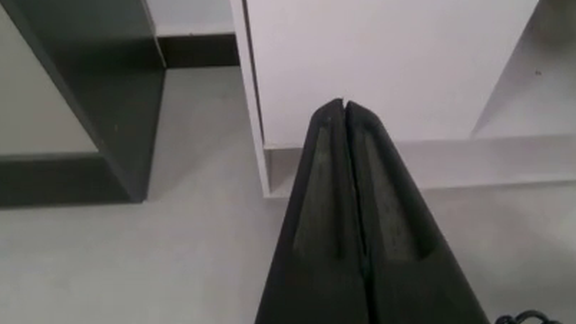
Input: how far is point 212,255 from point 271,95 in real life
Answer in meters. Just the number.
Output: 0.222
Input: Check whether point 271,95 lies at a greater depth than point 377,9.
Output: yep
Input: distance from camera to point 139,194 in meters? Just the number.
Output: 0.547
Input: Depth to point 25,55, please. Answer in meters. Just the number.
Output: 0.346
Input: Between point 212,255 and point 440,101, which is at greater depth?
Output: point 212,255
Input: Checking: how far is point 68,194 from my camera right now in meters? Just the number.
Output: 0.543
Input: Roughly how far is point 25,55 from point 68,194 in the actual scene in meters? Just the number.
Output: 0.235
